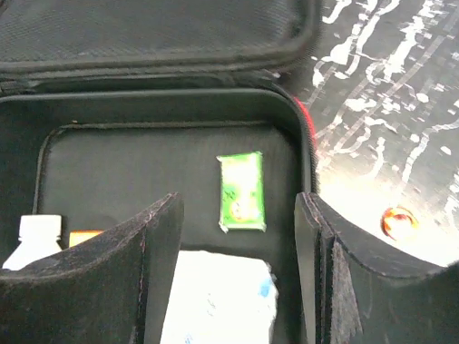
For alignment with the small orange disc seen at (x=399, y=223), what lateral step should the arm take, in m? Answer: The left/right gap between the gripper fingers and the small orange disc seen at (x=399, y=223) measures 0.124 metres right.
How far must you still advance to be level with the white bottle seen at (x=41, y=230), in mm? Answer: The forward offset of the white bottle seen at (x=41, y=230) from the gripper's fingertips along the tool axis is 57 millimetres.
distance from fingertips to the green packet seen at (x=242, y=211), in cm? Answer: Measured at the fingertips, my distance to the green packet seen at (x=242, y=211) is 12.8 centimetres.
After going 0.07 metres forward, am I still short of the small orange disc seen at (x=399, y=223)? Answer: no
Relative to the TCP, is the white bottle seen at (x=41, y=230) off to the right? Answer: no
